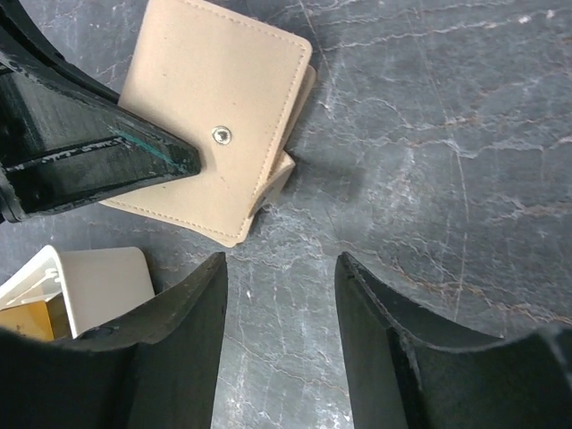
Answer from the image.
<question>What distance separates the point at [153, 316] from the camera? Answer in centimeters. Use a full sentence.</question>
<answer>From the lens, the point at [153, 316] is about 8.4 cm away.</answer>
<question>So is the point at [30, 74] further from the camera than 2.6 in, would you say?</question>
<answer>yes</answer>
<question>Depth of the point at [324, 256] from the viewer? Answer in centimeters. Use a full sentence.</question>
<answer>The point at [324, 256] lies at roughly 18.1 cm from the camera.</answer>
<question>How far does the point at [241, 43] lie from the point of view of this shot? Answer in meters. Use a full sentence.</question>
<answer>The point at [241, 43] appears at a camera distance of 0.162 m.</answer>
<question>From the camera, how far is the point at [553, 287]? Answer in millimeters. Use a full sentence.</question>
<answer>The point at [553, 287] has a depth from the camera of 126 mm.</answer>
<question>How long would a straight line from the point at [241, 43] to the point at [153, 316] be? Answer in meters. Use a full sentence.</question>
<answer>Going straight from the point at [241, 43] to the point at [153, 316] covers 0.123 m.</answer>
